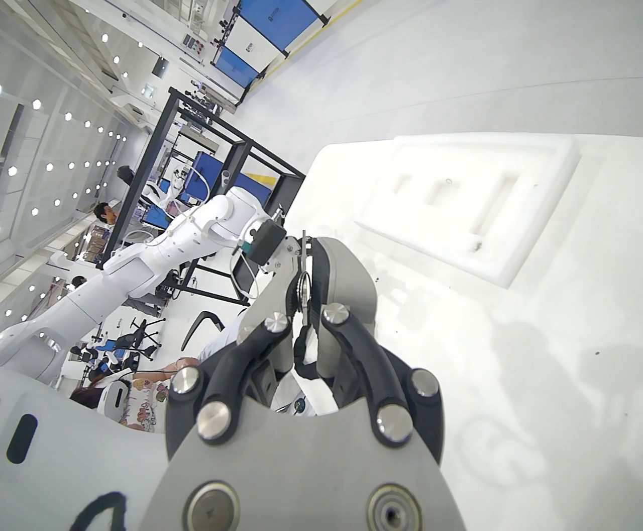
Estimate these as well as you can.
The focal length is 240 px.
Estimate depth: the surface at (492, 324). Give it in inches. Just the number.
12.1
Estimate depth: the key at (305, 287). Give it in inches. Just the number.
4.5
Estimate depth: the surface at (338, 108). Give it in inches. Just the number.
82.4
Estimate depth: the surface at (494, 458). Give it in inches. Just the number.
10.1
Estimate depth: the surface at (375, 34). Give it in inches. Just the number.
81.3
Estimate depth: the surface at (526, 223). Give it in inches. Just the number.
11.4
